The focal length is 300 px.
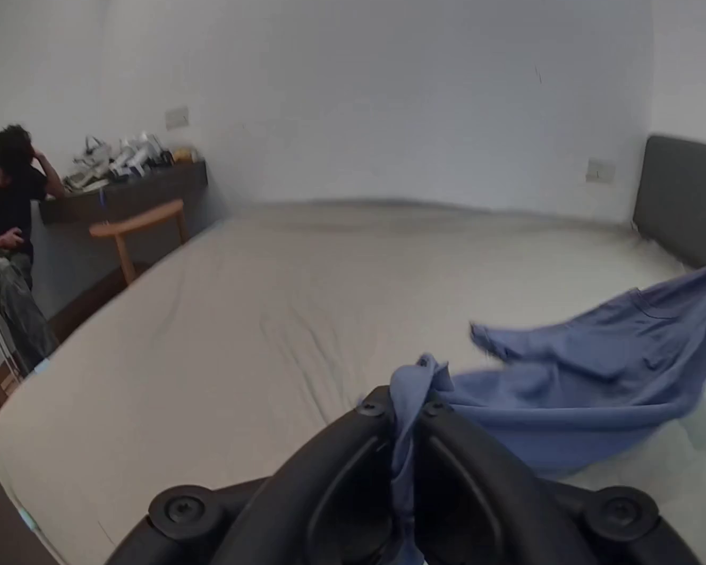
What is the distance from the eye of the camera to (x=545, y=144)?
1069 mm

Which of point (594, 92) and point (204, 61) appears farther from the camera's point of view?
point (204, 61)

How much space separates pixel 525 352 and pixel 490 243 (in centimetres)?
56.0

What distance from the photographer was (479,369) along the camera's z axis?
47.0cm

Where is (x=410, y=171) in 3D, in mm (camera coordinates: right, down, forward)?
(250, -494, 1267)

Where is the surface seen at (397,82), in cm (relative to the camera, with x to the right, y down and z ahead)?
(16.2, -85.0, 108.5)

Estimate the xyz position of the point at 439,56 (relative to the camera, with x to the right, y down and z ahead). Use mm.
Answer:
(330, -951, 993)

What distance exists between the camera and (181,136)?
1384 mm

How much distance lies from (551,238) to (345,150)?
95.7 centimetres

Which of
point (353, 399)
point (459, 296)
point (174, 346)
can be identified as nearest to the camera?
point (353, 399)

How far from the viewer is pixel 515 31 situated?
0.850m

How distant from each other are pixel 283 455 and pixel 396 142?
1.232 metres

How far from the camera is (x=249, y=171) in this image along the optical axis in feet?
4.638

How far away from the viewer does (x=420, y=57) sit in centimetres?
101.2

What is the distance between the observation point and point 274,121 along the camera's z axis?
1.268 meters

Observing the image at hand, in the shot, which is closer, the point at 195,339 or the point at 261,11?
the point at 195,339

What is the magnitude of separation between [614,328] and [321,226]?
3.194 feet

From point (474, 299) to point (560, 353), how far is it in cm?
26.2

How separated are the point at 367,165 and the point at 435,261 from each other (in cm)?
67.9

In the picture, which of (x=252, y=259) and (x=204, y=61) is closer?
(x=252, y=259)

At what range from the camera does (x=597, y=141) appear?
3.224 ft

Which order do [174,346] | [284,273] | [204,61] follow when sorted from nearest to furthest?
1. [174,346]
2. [284,273]
3. [204,61]

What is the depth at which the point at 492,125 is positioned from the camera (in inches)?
42.89
